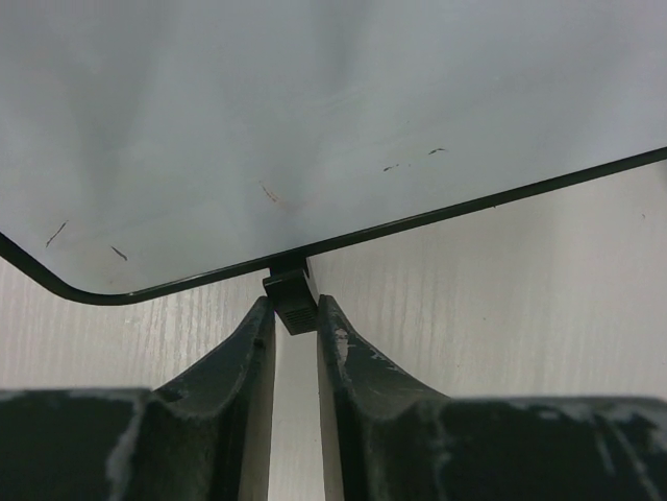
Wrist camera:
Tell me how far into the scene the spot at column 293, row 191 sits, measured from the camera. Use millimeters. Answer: 123
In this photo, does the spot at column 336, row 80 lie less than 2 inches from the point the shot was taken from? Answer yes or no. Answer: no
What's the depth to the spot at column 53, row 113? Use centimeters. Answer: 8.0
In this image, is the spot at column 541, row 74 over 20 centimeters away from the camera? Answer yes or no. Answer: no
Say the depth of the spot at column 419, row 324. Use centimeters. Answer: 17.3
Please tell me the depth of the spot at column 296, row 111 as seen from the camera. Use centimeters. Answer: 10.2
